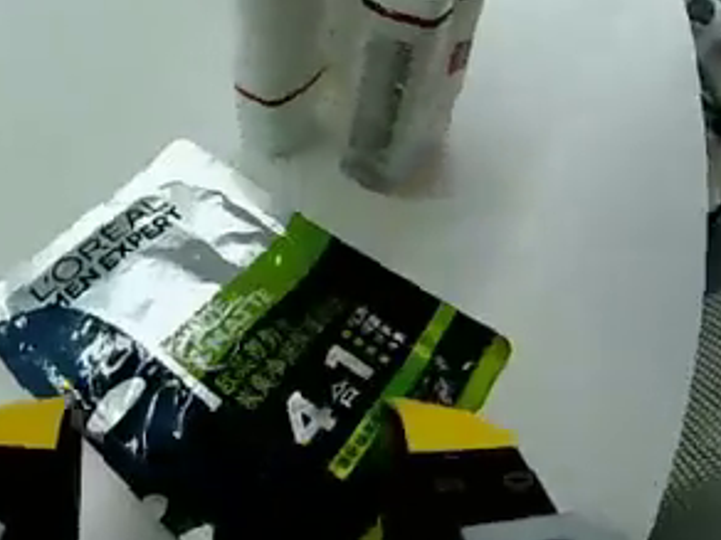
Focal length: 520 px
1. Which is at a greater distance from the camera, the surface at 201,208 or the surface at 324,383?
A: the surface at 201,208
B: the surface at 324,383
A
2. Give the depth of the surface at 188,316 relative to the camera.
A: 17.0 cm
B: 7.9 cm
A
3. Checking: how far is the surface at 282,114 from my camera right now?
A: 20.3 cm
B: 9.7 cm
A
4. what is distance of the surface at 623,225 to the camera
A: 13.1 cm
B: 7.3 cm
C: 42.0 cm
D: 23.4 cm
D
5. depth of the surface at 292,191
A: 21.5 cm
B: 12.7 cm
A
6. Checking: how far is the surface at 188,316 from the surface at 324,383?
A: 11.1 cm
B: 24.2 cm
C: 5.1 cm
C
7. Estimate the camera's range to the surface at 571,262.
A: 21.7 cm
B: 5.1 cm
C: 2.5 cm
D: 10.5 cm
A
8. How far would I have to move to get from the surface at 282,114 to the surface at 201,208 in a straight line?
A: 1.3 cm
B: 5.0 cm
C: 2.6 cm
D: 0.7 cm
B
